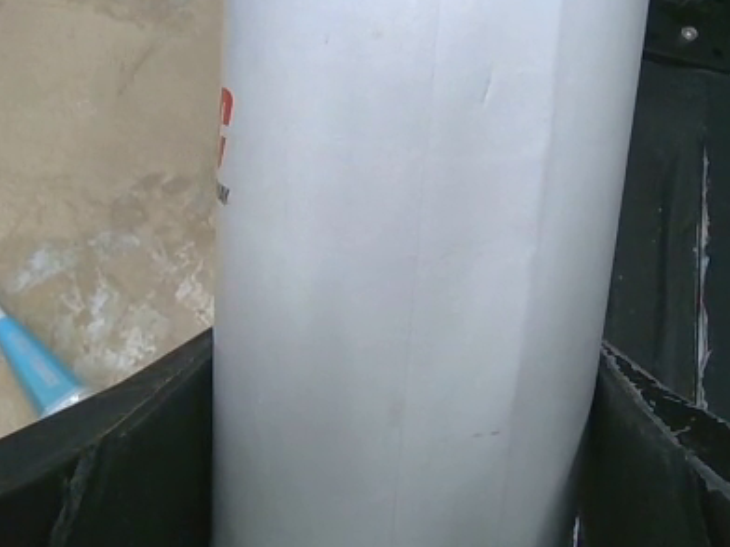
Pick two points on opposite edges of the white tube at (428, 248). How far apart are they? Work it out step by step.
True size ≈ 5.4 cm
Edges: (218, 241), (612, 255)
Apparent size = √((612 − 218)² + (255 − 241)²) = 394 px
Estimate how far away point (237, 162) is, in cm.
9.4
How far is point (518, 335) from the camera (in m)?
0.091
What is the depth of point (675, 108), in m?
0.402
